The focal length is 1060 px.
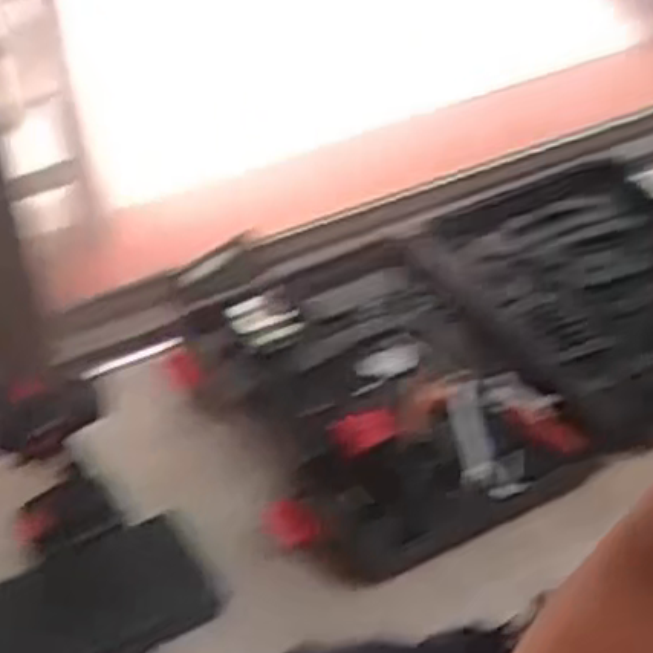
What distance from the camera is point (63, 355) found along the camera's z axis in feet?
3.883

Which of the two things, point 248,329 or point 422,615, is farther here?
point 248,329

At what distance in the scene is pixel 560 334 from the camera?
1202 mm

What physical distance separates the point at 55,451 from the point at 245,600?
21.6 cm

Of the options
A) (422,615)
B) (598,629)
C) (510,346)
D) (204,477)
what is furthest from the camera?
(510,346)

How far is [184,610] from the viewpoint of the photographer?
92.4cm

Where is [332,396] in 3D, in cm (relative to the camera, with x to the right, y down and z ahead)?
(0.6, 7.4, 111.5)

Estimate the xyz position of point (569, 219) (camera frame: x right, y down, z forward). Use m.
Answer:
(0.294, -0.127, 1.337)

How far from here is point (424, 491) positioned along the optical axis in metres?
1.042

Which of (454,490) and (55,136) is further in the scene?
(55,136)

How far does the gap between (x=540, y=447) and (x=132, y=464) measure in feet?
1.352

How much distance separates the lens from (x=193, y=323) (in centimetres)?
116.1

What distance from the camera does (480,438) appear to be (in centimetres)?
108.8

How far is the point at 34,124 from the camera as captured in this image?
1375 millimetres

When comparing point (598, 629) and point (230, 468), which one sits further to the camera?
point (230, 468)

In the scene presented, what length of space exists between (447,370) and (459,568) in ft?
0.785

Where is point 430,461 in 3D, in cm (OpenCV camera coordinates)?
(10.4, 13.5, 106.4)

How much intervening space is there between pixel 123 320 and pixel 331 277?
0.241 m

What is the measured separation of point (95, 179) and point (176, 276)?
0.204 meters

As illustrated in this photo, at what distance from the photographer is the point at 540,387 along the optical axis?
1.151m

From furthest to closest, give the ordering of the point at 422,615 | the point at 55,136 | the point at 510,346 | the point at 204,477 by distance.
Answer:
the point at 55,136 > the point at 510,346 > the point at 204,477 > the point at 422,615

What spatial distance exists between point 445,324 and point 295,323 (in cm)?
16.7

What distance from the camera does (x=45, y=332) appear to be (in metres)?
1.246
